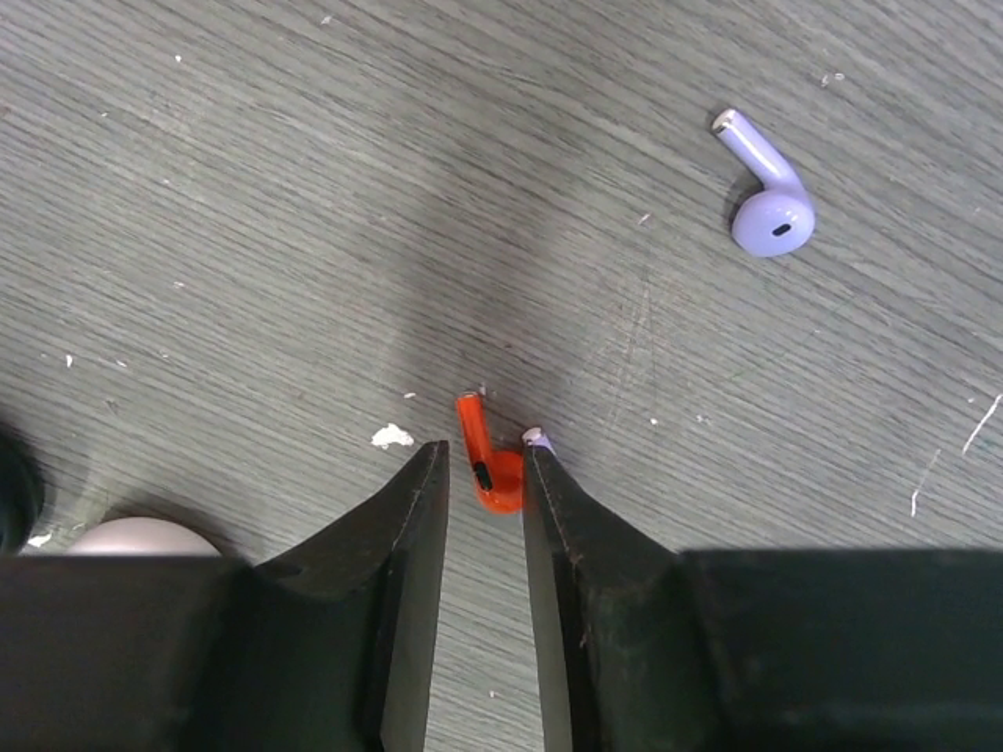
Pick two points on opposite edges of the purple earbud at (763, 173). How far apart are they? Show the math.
True span ≈ 2.7 cm
Edge pixels: (754, 127), (779, 254)
Span in pixels = √((779 - 754)² + (254 - 127)²) = 129 px
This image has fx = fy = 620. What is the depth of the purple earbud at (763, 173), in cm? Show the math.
Depth = focal length × true span / span in pixels = 620 × 2.7 / 129 = 13.0 cm
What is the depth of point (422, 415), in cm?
15.7
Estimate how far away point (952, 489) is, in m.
0.17
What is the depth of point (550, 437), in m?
0.16
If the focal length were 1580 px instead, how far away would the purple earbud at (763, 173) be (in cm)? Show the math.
Depth = focal length × true span / span in pixels = 1580 × 2.7 / 129 = 33.1 cm
